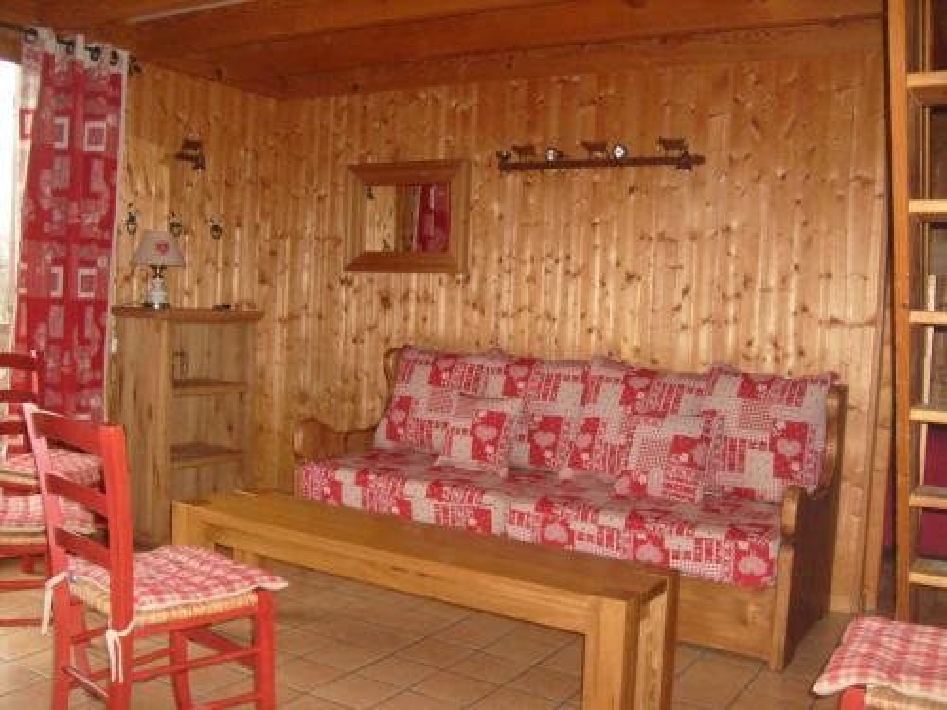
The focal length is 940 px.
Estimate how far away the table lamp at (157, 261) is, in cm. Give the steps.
Endpoints: (147, 230), (165, 306)
Actual span ≈ 35.3 cm
Apparent span = sqrt((165 - 147)^2 + (306 - 230)^2) = 78 px
Distance = focal length * actual span / apparent span = 940 * 35.3 / 78 = 425.4 cm
